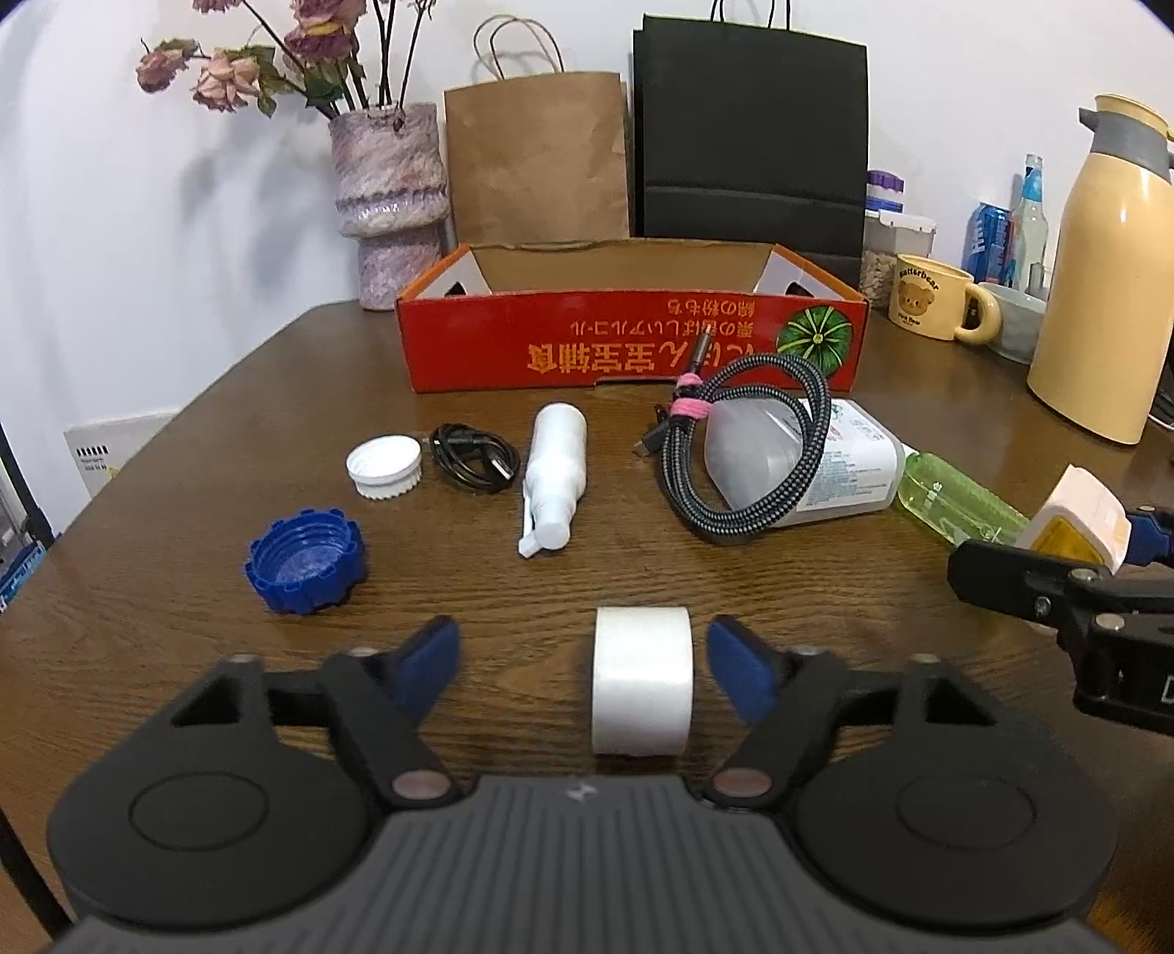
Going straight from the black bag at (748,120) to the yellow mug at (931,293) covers 0.269 m.
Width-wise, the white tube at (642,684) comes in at 0.026 m.
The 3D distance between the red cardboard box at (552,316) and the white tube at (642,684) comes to 0.271 m.
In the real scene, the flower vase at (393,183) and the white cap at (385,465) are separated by 0.396 m, point to point.
